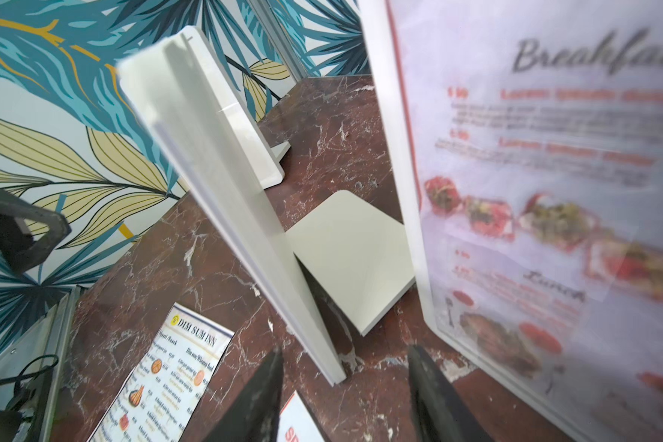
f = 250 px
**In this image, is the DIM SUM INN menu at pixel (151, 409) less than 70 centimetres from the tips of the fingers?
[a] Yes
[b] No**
a

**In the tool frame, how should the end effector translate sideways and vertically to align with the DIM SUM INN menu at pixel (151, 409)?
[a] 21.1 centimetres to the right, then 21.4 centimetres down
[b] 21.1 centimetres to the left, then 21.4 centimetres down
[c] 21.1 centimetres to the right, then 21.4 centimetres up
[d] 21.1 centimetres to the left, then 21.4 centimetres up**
b

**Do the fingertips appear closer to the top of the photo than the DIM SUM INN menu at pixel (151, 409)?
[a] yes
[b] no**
a

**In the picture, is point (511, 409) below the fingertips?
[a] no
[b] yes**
b

